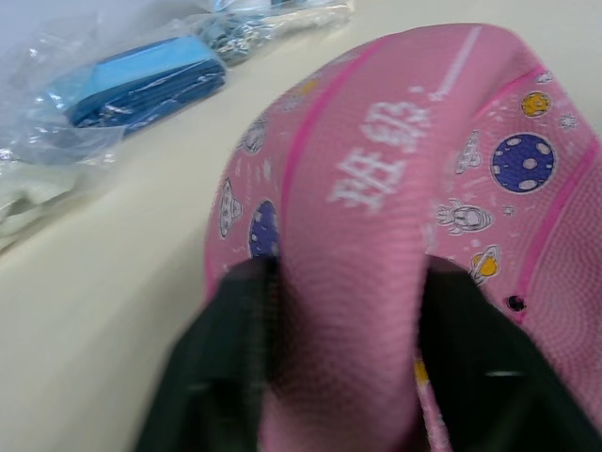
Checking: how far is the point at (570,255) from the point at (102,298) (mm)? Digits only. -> 268
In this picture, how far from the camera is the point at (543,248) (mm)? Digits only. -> 143
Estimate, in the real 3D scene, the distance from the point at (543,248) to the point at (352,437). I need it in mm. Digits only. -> 120
